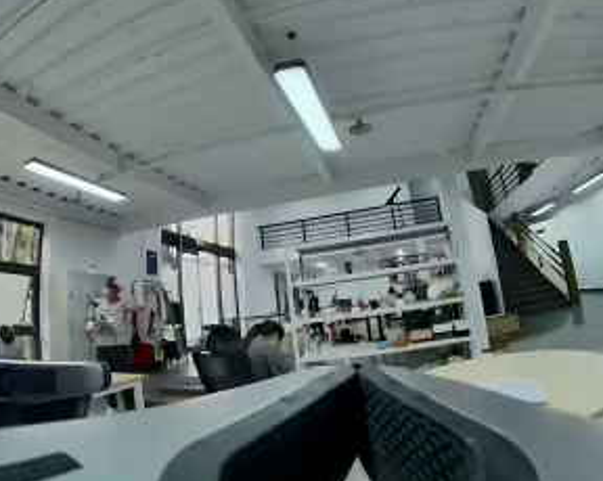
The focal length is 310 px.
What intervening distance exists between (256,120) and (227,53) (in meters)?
0.90

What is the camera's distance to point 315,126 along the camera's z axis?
2.40m

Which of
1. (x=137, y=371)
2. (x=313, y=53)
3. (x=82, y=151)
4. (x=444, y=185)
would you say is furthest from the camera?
(x=137, y=371)

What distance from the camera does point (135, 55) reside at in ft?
6.27

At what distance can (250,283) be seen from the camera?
564.0 centimetres

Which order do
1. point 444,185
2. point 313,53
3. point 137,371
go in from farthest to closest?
point 137,371, point 444,185, point 313,53

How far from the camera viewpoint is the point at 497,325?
140.26 inches

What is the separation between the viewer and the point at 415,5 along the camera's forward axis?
1.59 metres

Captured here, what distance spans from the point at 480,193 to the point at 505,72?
389.3cm

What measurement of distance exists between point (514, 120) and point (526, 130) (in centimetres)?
45.4

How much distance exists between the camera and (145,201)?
4.70m

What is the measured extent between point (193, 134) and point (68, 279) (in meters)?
2.98

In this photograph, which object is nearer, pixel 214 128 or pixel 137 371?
pixel 214 128

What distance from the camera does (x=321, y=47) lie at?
1.99 meters

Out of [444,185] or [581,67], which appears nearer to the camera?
[581,67]

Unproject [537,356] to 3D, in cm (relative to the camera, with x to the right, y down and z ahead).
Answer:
(114.2, 61.0, 126.6)

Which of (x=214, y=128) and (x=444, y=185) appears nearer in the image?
(x=214, y=128)

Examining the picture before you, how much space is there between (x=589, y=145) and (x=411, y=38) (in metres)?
3.45

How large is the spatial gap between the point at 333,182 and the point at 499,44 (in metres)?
2.65

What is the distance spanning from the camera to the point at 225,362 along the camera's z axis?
1.72 meters

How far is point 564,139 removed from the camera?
3.28 meters

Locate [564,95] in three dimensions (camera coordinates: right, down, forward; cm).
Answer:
(273.3, -153.4, 241.7)

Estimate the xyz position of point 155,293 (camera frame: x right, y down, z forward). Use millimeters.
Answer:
(-2609, 962, 5581)
